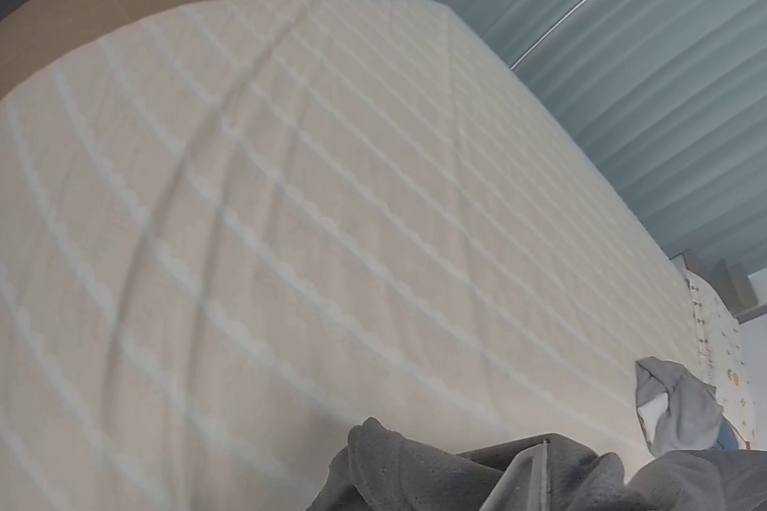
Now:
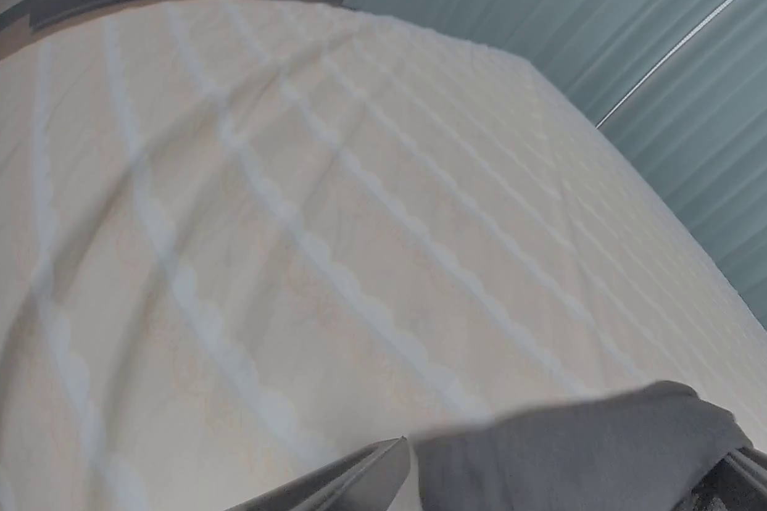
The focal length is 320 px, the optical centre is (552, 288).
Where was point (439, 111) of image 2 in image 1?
[360, 84]
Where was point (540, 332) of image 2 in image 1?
[424, 236]
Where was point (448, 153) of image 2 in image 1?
[366, 121]
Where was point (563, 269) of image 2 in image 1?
[447, 196]
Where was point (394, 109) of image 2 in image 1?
[327, 90]
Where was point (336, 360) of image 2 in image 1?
[311, 249]
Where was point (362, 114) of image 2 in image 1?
[306, 100]
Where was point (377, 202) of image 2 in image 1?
[323, 163]
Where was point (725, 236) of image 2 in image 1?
[634, 168]
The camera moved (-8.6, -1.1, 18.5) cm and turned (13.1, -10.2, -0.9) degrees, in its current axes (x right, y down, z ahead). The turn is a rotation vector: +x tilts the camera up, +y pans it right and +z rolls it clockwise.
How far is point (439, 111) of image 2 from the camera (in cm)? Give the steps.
In image 1: (360, 84)
Lens distortion: too large to triangulate
Depth ≈ 35.3 cm
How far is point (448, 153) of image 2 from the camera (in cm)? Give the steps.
In image 1: (366, 121)
Lens distortion: too large to triangulate
Depth ≈ 31.3 cm
